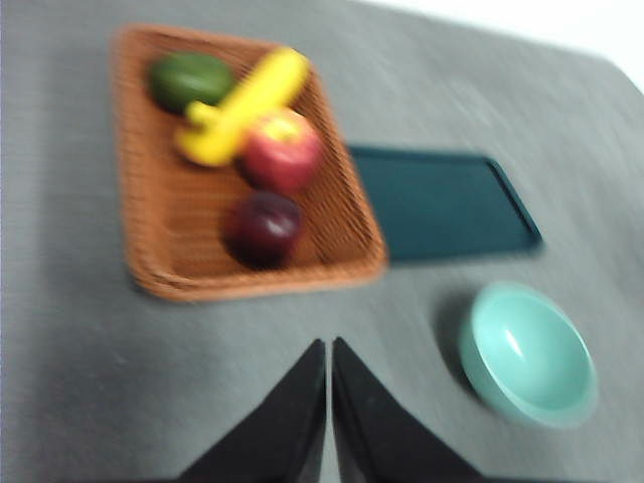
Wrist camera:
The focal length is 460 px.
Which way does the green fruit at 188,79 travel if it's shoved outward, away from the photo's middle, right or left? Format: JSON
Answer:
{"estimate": "left"}
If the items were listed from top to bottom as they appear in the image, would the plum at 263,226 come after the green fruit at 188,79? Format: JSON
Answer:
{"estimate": "yes"}
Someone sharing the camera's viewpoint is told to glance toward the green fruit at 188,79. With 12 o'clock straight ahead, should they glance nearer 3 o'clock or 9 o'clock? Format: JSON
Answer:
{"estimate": "9 o'clock"}
